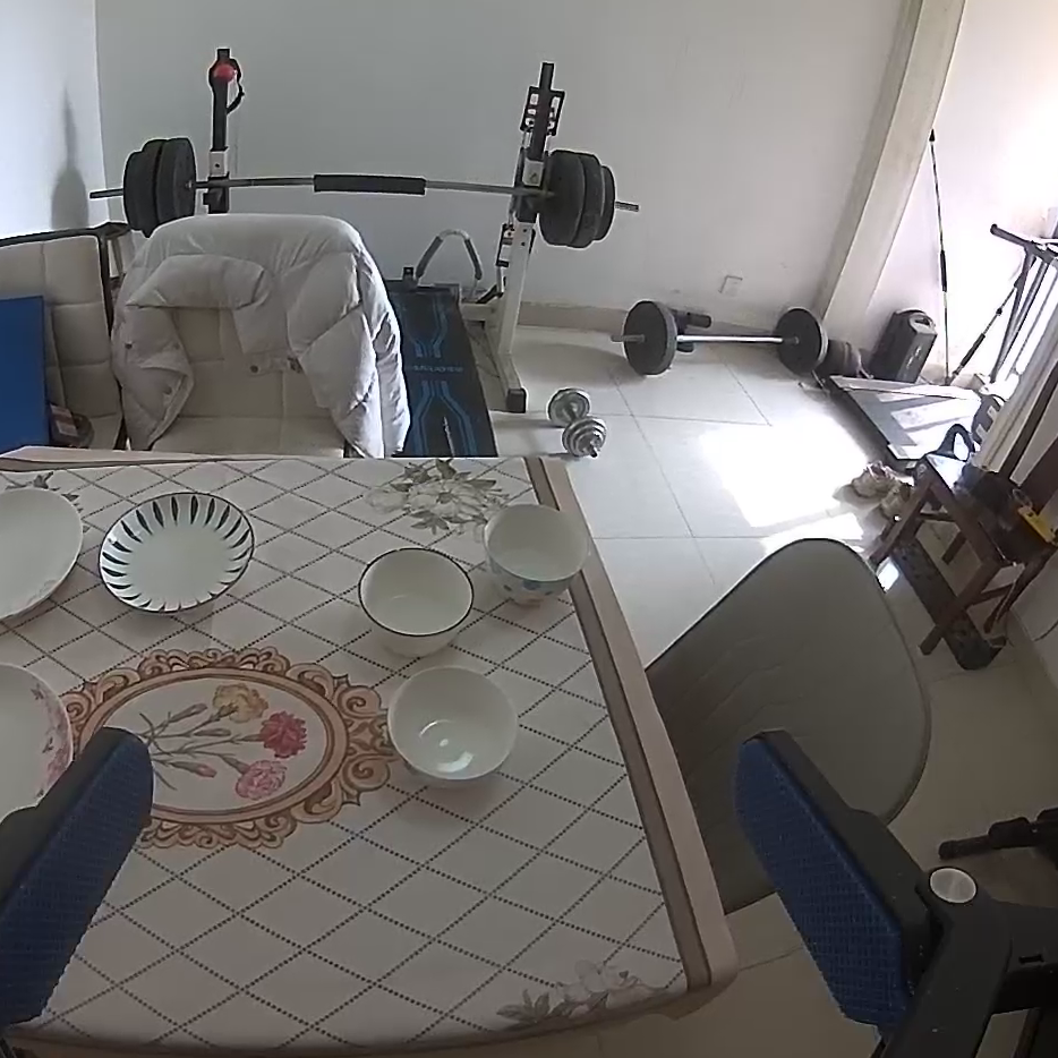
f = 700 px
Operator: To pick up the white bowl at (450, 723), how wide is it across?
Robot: approx. 11.6 cm
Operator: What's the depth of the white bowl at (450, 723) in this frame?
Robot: approx. 62.6 cm
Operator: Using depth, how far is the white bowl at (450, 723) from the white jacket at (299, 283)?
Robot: approx. 93.1 cm
